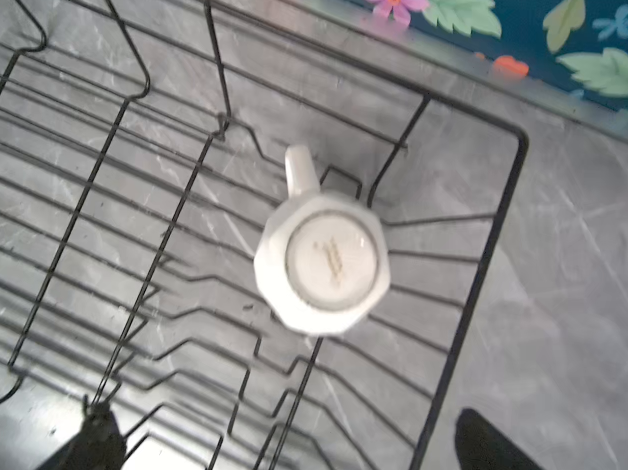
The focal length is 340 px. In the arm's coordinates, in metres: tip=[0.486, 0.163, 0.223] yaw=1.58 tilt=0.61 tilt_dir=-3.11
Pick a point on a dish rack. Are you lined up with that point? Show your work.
Dish rack: pixel (31, 192)
Where the gripper would land if it went straight down: (285, 332)
Gap right in the picture ~ -0.229 m
Gap up in the picture ~ 0.116 m
Picture right, in the arm's axes = (cos(yaw), sin(yaw)) = (cos(1.58), sin(1.58)) = (-0.009, 1.000)
Picture up, in the arm's axes = (-sin(yaw), cos(yaw)) = (-1.000, -0.009)
Move = gap right * picture right + gap up * picture up = -0.229 * (-0.009, 1.000) + 0.116 * (-1.000, -0.009) = (-0.114, -0.230) m
New position = tip + move = (0.486, 0.163) + (-0.114, -0.230) = (0.372, -0.067) m
Length of the move = sqrt((-0.114)**2 + (-0.230)**2) = 0.257 m
Lined up (within 0.02 m)? 0.257 >= 0.02, so no
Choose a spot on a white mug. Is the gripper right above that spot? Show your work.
White mug: pixel (321, 267)
Where the gripper would land if it went straight down: (285, 332)
Gap right in the picture ~ 0.018 m
Gap up in the picture ~ 0.045 m
Picture right, in the arm's axes = (cos(yaw), sin(yaw)) = (cos(1.58), sin(1.58)) = (-0.009, 1.000)
Picture up, in the arm's axes = (-sin(yaw), cos(yaw)) = (-1.000, -0.009)
Move = gap right * picture right + gap up * picture up = 0.018 * (-0.009, 1.000) + 0.045 * (-1.000, -0.009) = (-0.045, 0.018) m
New position = tip + move = (0.486, 0.163) + (-0.045, 0.018) = (0.441, 0.181) m
Length of the move = sqrt((-0.045)**2 + 0.018**2) = 0.048 m
Lined up (within 0.02 m)? 0.048 >= 0.02, so no
